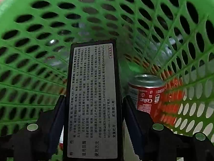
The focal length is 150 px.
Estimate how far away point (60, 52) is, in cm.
19.3
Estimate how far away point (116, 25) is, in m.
0.192
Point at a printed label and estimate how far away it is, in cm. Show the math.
Pixel: (93, 110)
Opposite edges: (69, 101), (115, 101)
Apparent size = 115 - 69 = 46 px
True size ~ 3.4 cm
Depth = focal length * true size / apparent size = 150 * 3.4 / 46 = 11.1 cm
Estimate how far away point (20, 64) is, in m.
0.155
